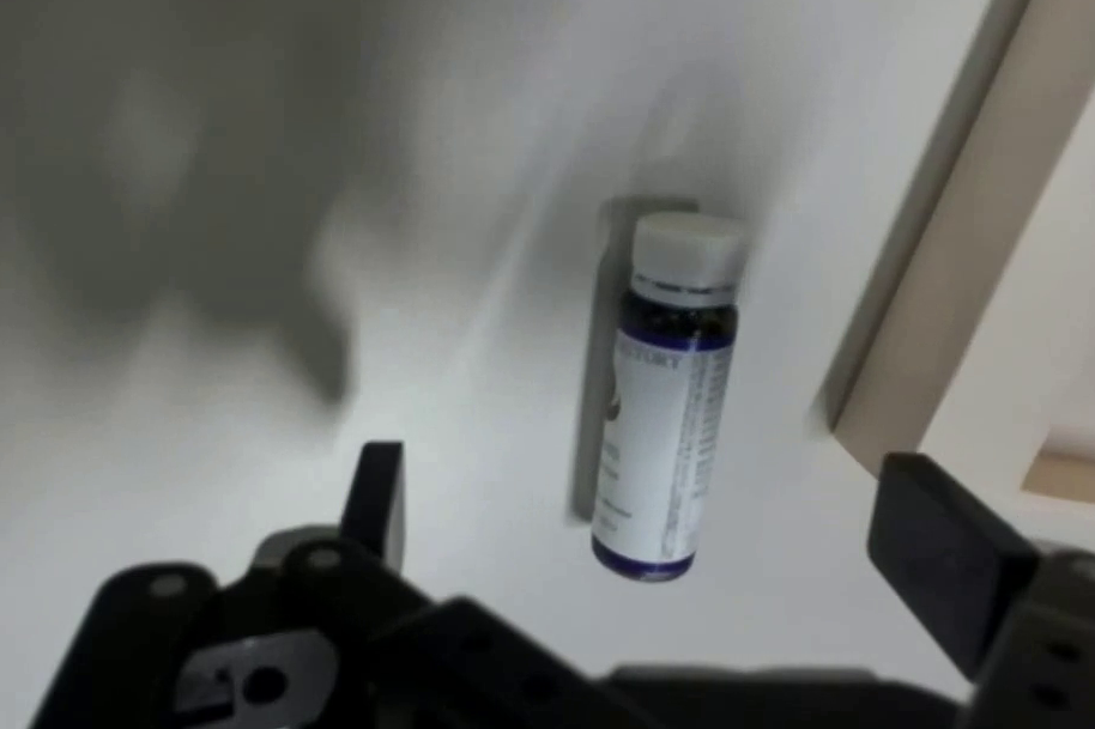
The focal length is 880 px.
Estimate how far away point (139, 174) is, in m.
0.159
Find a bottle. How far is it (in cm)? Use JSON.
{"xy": [675, 335], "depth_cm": 18.3}
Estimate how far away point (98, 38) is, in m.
0.149
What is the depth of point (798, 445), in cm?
23.0
